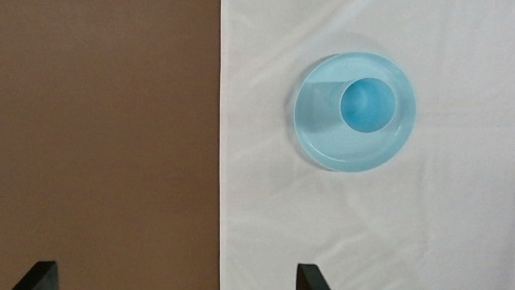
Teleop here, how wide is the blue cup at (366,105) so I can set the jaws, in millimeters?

approximately 76 millimeters

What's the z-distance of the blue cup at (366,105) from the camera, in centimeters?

approximately 60.6 centimeters

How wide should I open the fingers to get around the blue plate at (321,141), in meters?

approximately 0.188 meters

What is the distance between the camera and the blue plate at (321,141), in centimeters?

approximately 62.9 centimeters

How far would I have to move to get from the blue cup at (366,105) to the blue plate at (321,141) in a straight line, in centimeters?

approximately 8.5 centimeters

